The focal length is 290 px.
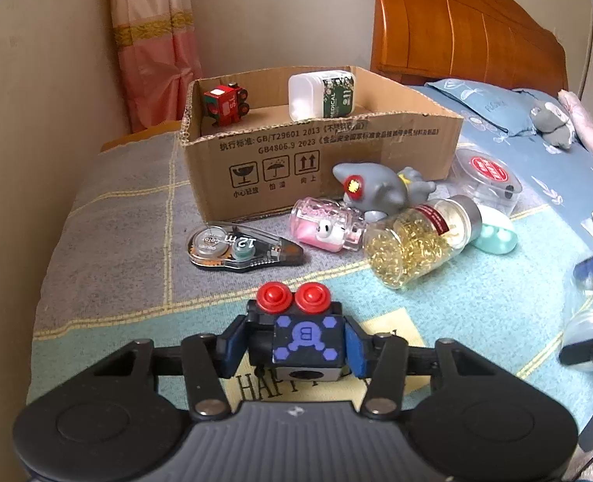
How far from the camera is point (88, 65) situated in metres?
0.411

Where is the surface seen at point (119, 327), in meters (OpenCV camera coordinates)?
(-0.118, 0.057, 0.161)

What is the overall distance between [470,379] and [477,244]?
18.3cm

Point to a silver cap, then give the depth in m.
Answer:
(468,216), 0.184 m

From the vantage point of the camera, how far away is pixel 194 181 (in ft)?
0.634

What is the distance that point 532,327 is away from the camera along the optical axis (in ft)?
0.515

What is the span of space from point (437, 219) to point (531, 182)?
614 mm

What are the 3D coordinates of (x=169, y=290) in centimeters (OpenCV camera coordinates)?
(-8.9, 3.4, 18.6)

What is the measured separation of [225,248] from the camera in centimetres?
19.9

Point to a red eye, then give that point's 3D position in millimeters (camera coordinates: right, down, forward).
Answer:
(354, 187), at (39, -36, 192)

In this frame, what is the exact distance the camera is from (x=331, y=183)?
9.25 inches

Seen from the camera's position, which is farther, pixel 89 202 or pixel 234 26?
pixel 234 26

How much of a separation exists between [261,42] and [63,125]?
0.847 m

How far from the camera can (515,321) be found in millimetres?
163

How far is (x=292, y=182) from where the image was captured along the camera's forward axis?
0.728 ft

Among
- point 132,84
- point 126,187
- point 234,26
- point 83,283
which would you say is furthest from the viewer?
point 234,26

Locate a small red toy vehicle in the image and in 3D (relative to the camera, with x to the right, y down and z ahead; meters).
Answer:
(226, 103), at (-0.084, -0.167, 0.316)

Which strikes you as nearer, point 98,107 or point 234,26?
point 98,107

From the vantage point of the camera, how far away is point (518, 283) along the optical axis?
187mm
